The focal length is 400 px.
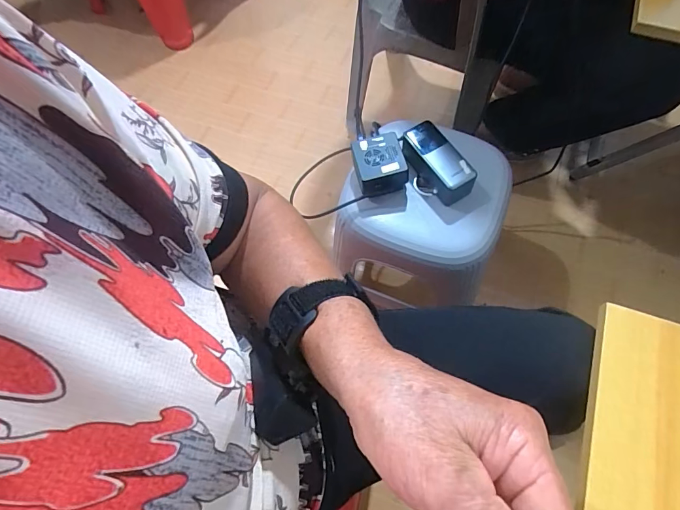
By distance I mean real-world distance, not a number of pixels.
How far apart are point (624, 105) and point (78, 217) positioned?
0.80 m

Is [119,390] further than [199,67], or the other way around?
[199,67]

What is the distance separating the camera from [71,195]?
165 millimetres

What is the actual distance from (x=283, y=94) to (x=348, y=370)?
109.1cm

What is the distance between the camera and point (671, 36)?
19.18 inches

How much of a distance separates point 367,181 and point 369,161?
1.33 inches

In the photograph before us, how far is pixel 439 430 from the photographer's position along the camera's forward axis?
0.515ft

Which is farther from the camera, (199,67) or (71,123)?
(199,67)

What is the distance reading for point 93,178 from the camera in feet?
0.57

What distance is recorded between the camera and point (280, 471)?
0.26 metres

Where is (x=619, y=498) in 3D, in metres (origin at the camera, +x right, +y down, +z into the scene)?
(0.204, 0.177, 0.273)

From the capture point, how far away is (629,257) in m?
0.86

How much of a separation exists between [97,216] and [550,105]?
2.669 ft

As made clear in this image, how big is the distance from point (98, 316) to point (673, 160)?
4.525ft

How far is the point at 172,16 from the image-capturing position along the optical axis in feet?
3.55

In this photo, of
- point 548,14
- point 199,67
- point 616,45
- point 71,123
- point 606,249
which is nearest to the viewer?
point 71,123

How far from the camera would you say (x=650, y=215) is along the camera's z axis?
101.7 cm

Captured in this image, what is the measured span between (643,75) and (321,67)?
852 mm

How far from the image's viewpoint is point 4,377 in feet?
0.46

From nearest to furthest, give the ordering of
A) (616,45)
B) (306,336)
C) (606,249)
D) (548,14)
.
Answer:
(306,336)
(616,45)
(548,14)
(606,249)

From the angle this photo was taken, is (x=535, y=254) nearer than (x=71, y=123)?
No

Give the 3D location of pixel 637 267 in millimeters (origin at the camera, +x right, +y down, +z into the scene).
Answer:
(682, 28, 854)

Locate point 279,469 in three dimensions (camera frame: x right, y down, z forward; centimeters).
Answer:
(-3.7, 13.6, 25.5)
